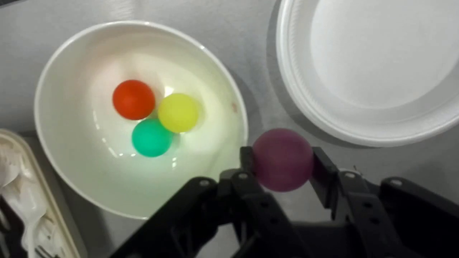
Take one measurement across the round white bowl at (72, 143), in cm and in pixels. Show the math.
Real span ≈ 17.4 cm
Opposite edges: (49, 161), (222, 64)
Apparent span = √((222 - 49)² + (161 - 64)²) = 198 px
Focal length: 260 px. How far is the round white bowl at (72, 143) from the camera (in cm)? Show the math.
Distance = focal length · real span / apparent span = 260 · 17.4 / 198 = 22.8 cm
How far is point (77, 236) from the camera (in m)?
0.32
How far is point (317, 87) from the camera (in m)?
0.28
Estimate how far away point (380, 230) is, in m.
0.08
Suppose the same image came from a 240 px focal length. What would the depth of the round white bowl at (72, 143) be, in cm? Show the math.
Distance = focal length · real span / apparent span = 240 · 17.4 / 198 = 21.1 cm
